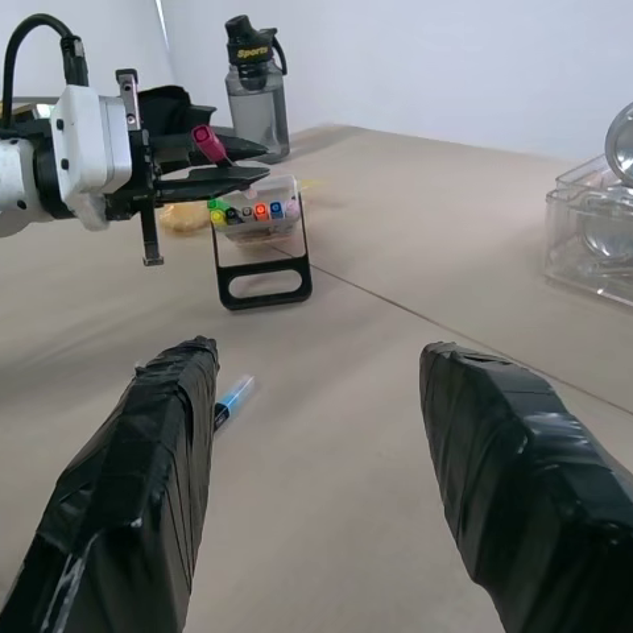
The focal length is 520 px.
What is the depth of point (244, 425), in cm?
31.1
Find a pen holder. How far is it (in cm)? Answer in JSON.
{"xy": [260, 240], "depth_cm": 43.6}
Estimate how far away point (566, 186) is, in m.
0.363
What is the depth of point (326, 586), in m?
0.217
